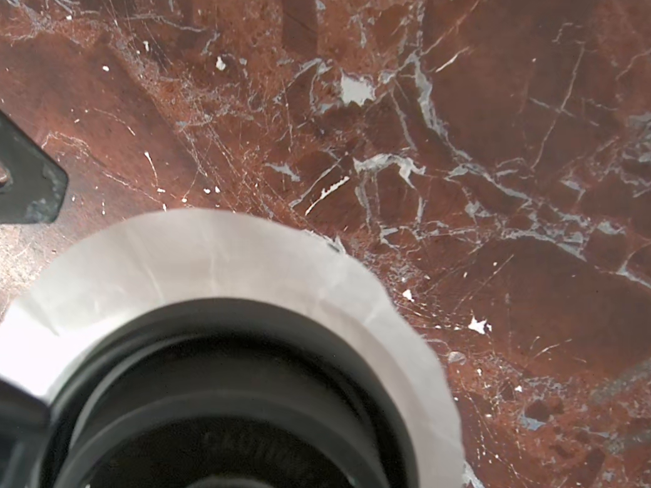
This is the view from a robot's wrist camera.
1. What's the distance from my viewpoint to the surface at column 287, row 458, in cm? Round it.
7
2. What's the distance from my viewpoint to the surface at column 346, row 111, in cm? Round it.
26
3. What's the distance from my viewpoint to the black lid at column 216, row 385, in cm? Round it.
7
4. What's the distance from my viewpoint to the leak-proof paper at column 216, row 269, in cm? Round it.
9
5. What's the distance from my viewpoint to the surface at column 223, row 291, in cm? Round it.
9
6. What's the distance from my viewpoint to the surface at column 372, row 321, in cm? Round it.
10
